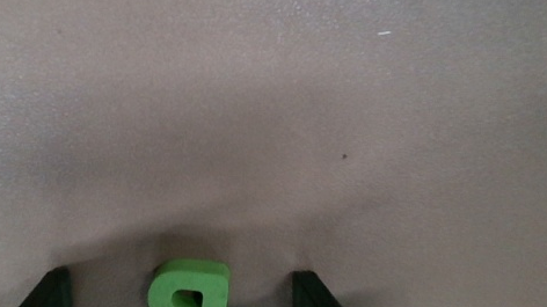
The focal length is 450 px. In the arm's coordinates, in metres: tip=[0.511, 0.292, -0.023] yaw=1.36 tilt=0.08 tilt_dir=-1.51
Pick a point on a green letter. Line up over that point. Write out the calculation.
Green letter: pixel (188, 294)
Going straight down, the gripper lands at: (182, 280)
Error right in the image: about 0.004 m
Error up in the image: about 0.005 m, ignoring height (the point only appears below the landing spot because of the viewpoint)
Image right, in the arm's axes = (cos(yaw), sin(yaw)) = (cos(1.36), sin(1.36)) = (0.209, 0.978)
Image up, in the arm's axes = (-sin(yaw), cos(yaw)) = (-0.978, 0.209)
Move = error right * image right + error up * image up = 0.004 * (0.209, 0.978) + 0.005 * (-0.978, 0.209) = (-0.004, 0.005) m
Target = tip + move = (0.511, 0.292) + (-0.004, 0.005) = (0.507, 0.297) m
Distance to move = sqrt((-0.004)^2 + 0.005^2) = 0.006 m
Lined up before the move (within 0.02 m)? 0.006 < 0.02, so yes
